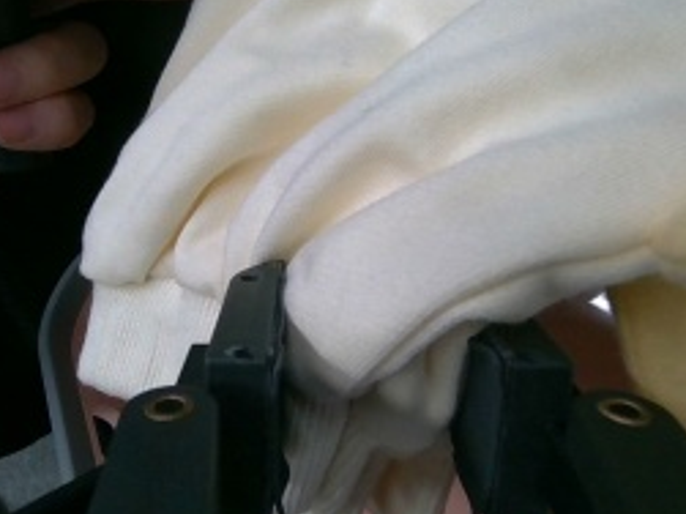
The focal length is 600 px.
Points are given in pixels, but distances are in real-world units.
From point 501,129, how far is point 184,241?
0.262 feet

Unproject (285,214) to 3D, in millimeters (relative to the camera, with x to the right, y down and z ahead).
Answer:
(-10, -7, 99)

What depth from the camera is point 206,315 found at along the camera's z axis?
0.132m

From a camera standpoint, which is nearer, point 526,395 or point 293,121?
point 526,395

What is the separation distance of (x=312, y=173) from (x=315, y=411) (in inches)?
1.47

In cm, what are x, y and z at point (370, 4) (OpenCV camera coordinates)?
(0.5, -5.1, 12.2)

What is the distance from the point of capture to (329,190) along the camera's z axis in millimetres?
96

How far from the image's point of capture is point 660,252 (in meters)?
0.079

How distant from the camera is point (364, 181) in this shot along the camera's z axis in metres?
0.095

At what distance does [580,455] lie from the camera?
6.6 centimetres

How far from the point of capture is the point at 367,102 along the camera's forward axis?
0.094m

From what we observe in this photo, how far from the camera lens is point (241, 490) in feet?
0.240

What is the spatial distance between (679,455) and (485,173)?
0.131 ft

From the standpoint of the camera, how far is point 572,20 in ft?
0.271

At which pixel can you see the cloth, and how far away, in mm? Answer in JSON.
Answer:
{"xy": [490, 118], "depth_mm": 86}

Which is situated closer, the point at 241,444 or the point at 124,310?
the point at 241,444

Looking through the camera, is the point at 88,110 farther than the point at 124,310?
Yes
